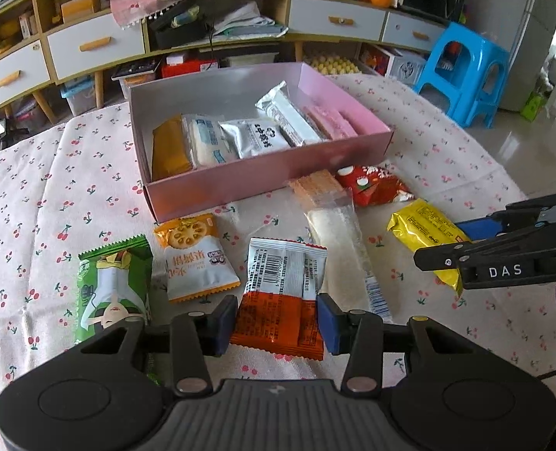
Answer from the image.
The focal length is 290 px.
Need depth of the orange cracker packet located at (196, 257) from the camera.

about 19.5cm

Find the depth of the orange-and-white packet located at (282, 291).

about 15.2cm

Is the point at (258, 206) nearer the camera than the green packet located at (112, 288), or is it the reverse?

the green packet located at (112, 288)

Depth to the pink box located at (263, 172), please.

about 23.9cm

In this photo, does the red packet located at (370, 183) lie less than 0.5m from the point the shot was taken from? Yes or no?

yes

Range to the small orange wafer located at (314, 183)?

about 25.0cm

